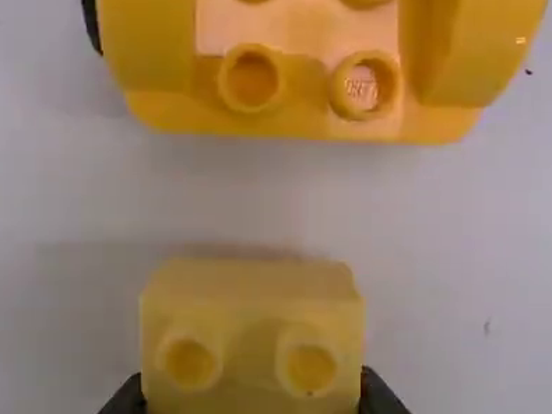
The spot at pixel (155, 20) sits 7 cm from the camera.
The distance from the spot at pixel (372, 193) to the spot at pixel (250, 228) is 2 cm.
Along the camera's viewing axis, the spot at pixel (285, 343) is 8 cm out.
